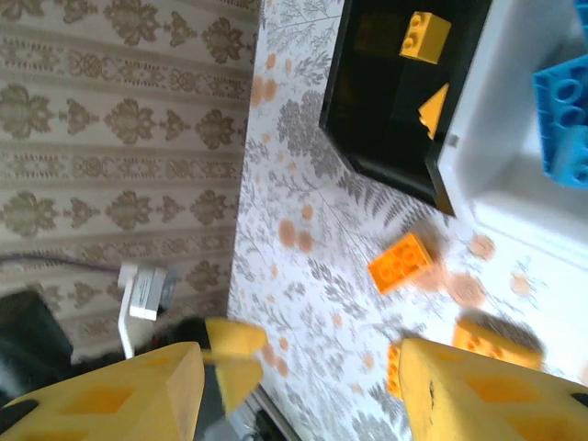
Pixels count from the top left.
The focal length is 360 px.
1. In the camera image, which side of the gripper is the yellow brick located at column 425, row 37 on: left or right? Format: JSON
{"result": "right"}
2. To move the black bin located at column 367, row 138 onto the spot where the loose brick located at column 401, row 262 is, which way and how far in camera left/right, up/down and forward/back? Measure in mm. Use signs: + is right and down and forward. Format: JSON
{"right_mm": 26, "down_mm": 113, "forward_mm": -15}
3. The black bin located at column 367, row 138 stays where it is. Does the yellow brick located at column 425, row 37 need to move up or down in the image to get there? Format: JSON
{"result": "down"}
